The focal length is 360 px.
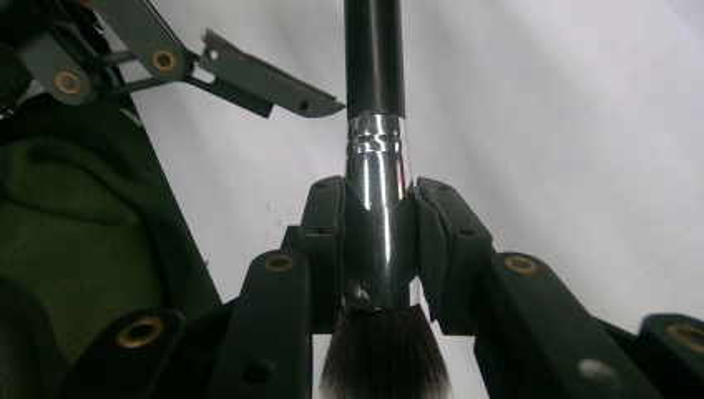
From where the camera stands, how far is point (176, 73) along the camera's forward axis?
0.321 feet

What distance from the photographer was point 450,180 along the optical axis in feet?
0.625

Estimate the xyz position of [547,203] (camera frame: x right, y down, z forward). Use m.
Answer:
(0.097, 0.002, 0.178)

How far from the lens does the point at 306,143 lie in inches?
8.43

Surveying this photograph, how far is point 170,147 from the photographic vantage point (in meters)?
0.237

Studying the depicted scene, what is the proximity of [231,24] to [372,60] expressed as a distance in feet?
0.629

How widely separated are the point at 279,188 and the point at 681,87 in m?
0.209

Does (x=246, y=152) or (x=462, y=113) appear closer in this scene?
(x=462, y=113)

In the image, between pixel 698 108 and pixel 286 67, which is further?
pixel 286 67

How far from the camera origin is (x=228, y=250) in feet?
0.715

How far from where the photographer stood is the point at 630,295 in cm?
16.5

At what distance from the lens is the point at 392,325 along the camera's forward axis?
82mm

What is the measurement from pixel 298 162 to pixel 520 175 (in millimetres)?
122

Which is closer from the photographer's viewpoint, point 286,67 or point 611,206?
point 611,206

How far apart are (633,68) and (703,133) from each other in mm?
42

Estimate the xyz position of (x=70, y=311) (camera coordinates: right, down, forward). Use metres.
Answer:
(-0.210, 0.084, 0.268)

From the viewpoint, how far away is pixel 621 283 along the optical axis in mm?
166

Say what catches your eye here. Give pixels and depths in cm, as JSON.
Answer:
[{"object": "handle", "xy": [374, 57], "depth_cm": 8.5}]
